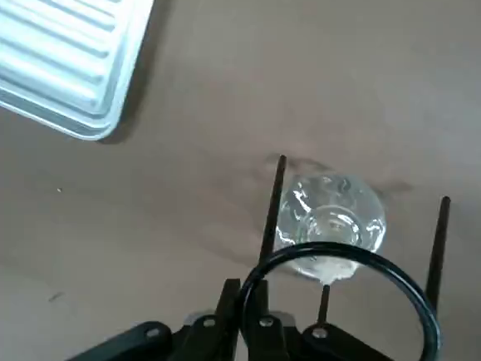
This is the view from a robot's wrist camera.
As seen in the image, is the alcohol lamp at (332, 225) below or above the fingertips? In the image, the alcohol lamp at (332, 225) is above the fingertips.
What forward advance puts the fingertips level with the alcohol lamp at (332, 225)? 52 mm more.
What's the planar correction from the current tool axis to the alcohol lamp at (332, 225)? It's 50 mm right and 24 mm up in the gripper's frame.
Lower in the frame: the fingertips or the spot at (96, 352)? The spot at (96, 352) is lower in the frame.
